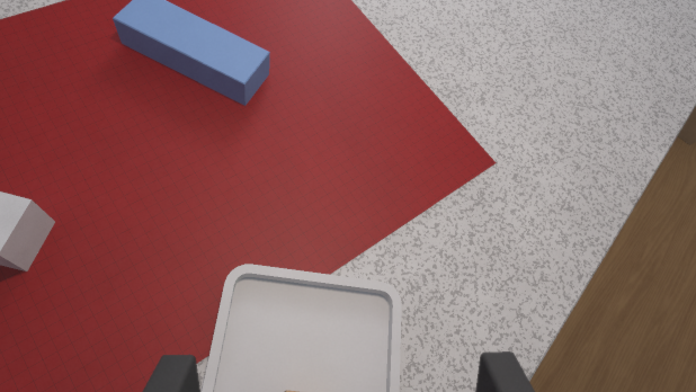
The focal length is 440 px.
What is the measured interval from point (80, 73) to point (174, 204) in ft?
0.50

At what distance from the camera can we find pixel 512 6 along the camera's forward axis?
52.7 centimetres

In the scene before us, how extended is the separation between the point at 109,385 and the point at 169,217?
0.396 ft

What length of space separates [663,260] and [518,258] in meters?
1.38

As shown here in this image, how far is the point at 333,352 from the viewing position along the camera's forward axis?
31.9 centimetres

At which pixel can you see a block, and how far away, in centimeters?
(193, 46), 37.6 centimeters

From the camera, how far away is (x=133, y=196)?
0.34 meters

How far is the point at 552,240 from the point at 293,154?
0.797 feet

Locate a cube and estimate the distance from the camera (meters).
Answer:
(14, 230), 0.281 meters

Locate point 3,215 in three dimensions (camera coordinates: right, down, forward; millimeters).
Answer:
(-221, 13, 282)

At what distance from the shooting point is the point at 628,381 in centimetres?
124.3

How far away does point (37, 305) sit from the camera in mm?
299

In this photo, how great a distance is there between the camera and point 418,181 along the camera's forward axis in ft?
1.30

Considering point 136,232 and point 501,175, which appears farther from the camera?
point 501,175

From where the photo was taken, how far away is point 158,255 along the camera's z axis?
328 millimetres

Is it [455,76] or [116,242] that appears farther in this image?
[455,76]

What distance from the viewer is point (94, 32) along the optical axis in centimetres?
40.2

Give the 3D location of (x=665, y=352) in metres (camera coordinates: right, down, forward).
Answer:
(0.927, 0.456, 1.302)

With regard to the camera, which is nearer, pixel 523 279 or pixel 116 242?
pixel 116 242
